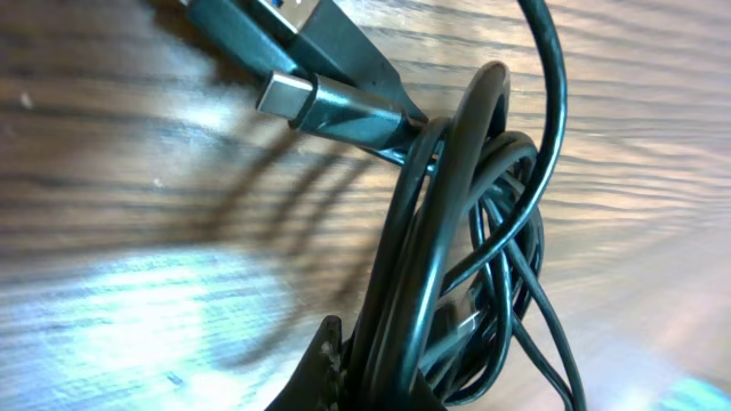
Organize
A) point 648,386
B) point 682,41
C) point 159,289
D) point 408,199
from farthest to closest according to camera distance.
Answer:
1. point 648,386
2. point 682,41
3. point 159,289
4. point 408,199

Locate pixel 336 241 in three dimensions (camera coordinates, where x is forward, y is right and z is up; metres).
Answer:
(0.118, -0.010, -0.011)

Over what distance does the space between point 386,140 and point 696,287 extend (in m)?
0.504

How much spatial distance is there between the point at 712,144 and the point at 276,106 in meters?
0.323

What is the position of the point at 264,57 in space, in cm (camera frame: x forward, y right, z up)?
(7.4, -2.1, 3.0)

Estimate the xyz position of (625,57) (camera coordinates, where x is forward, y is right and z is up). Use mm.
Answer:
(162, 114, 65)

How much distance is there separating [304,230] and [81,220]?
53mm

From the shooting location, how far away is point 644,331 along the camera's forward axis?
378 mm

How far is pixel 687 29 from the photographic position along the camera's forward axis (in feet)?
0.588

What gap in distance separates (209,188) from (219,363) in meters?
0.058

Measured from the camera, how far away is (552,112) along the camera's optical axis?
8.9cm

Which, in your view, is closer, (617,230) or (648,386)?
(617,230)

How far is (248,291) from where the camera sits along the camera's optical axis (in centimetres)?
10.8

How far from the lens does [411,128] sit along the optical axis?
91mm

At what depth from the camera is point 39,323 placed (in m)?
0.083

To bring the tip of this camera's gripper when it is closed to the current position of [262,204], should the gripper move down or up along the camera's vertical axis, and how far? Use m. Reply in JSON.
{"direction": "up", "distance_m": 0.034}

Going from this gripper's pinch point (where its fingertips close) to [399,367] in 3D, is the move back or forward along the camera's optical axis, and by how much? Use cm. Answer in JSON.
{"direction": "back", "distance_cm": 3.6}

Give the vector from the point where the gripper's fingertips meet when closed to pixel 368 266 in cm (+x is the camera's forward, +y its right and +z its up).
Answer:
(3.5, 0.2, 1.3)

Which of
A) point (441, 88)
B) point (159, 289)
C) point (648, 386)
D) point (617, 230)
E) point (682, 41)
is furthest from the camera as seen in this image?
point (648, 386)

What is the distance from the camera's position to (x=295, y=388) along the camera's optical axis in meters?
0.060

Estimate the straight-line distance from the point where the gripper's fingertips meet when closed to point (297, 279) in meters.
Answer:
0.031

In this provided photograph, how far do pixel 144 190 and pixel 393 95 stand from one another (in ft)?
0.207

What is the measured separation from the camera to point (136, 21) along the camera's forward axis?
0.232ft

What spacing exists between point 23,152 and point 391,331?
76 mm

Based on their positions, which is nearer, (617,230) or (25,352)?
(25,352)

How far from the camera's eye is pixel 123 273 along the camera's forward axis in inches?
3.47

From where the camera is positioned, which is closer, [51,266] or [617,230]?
[51,266]
